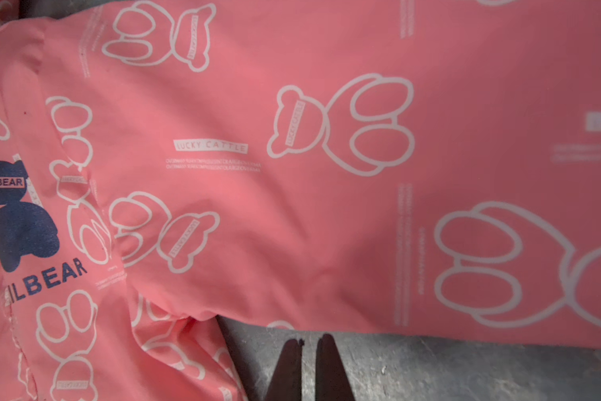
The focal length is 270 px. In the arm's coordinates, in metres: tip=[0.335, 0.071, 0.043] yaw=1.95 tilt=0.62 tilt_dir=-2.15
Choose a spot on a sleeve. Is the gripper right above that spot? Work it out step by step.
Sleeve: at (343, 183)
Spot straight below the gripper: (334, 328)
Gap right in the picture ≈ 0.005 m
Gap up in the picture ≈ 0.062 m
Picture right, in the arm's axes = (cos(yaw), sin(yaw)) = (cos(1.95), sin(1.95)) = (-0.370, 0.929)
Picture up, in the arm's axes = (-sin(yaw), cos(yaw)) = (-0.929, -0.370)
Move = gap right · picture right + gap up · picture up = 0.005 · (-0.370, 0.929) + 0.062 · (-0.929, -0.370) = (-0.059, -0.018) m
Target = tip + move = (0.335, 0.071) + (-0.059, -0.018) = (0.276, 0.053) m
Distance to move = √((-0.059)² + (-0.018)²) = 0.062 m
Lined up (within 0.02 m)? 0.062 ≥ 0.02, so no
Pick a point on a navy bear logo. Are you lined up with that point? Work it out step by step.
Navy bear logo: at (18, 220)
Spot straight below the gripper: (334, 328)
Gap right in the picture ≈ -0.211 m
Gap up in the picture ≈ 0.046 m
Picture right, in the arm's axes = (cos(yaw), sin(yaw)) = (cos(1.95), sin(1.95)) = (-0.370, 0.929)
Picture up, in the arm's axes = (-sin(yaw), cos(yaw)) = (-0.929, -0.370)
Move = gap right · picture right + gap up · picture up = -0.211 · (-0.370, 0.929) + 0.046 · (-0.929, -0.370) = (0.035, -0.213) m
Target = tip + move = (0.335, 0.071) + (0.035, -0.213) = (0.370, -0.142) m
Distance to move = √(0.035² + (-0.213)²) = 0.216 m
Lined up (within 0.02 m)? 0.216 ≥ 0.02, so no
